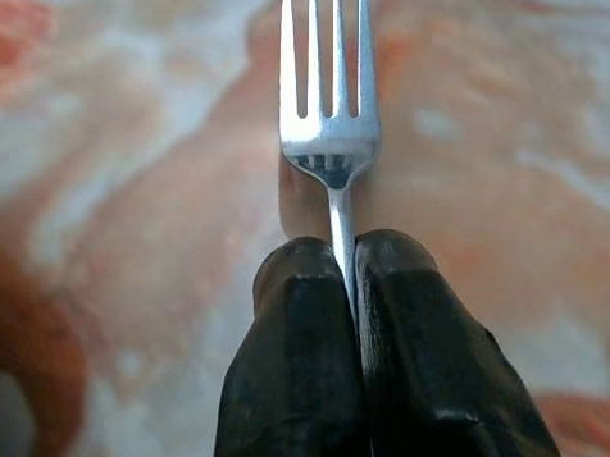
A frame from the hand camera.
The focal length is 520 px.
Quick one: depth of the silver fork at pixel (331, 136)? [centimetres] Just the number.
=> 13.2
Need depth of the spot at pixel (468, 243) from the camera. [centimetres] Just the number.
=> 12.3
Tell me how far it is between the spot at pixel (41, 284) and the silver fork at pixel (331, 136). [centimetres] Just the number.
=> 7.9
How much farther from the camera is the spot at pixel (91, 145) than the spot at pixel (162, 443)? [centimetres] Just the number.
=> 3.6
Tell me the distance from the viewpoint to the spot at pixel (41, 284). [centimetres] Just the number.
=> 11.5
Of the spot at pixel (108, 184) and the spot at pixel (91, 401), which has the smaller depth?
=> spot at pixel (91, 401)
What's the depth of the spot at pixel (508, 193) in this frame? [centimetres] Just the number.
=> 13.1
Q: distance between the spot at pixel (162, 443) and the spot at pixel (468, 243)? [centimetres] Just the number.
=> 8.0
